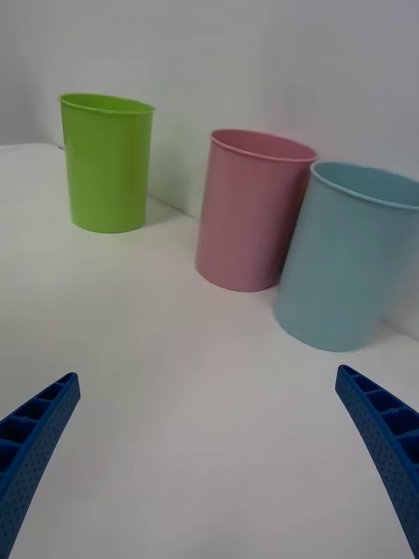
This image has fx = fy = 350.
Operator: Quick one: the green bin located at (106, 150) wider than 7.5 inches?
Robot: No
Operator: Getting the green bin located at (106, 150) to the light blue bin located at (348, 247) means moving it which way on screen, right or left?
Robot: Right
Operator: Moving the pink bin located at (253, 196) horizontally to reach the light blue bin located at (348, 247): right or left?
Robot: Right
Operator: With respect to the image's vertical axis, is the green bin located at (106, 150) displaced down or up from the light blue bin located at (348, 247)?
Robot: Up
